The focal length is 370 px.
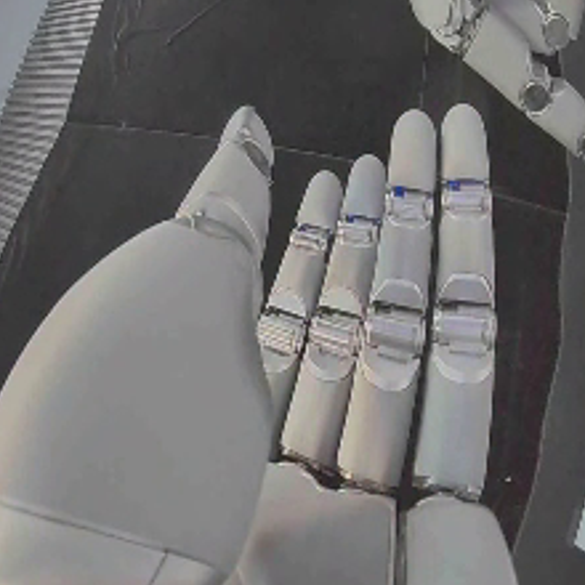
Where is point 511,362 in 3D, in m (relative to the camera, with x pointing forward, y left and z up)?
(0.631, -0.417, -0.110)

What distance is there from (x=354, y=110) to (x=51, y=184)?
0.84 metres

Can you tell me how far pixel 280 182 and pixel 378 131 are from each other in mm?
222

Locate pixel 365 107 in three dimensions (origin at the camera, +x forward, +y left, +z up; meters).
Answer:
(0.724, -0.164, 0.306)

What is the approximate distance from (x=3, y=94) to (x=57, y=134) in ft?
1.55

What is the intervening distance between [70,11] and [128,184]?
2.544 ft

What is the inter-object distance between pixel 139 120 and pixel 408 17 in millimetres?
703

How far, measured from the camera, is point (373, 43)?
742 mm

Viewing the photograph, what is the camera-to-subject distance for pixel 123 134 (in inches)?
33.01

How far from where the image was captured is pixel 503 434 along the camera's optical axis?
2.017 ft

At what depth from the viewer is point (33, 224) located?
2.785 ft

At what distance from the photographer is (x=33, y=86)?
982 mm

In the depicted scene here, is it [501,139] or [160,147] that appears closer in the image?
[501,139]

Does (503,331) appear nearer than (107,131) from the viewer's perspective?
Yes

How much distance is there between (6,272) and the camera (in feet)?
2.73

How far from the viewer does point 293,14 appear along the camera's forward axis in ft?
2.60

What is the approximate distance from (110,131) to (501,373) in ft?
3.36

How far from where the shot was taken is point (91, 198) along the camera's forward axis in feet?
2.70

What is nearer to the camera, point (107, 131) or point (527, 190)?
point (527, 190)

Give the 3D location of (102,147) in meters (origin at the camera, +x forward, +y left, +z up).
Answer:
(0.848, 0.508, 0.316)

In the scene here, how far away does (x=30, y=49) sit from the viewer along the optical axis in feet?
3.37
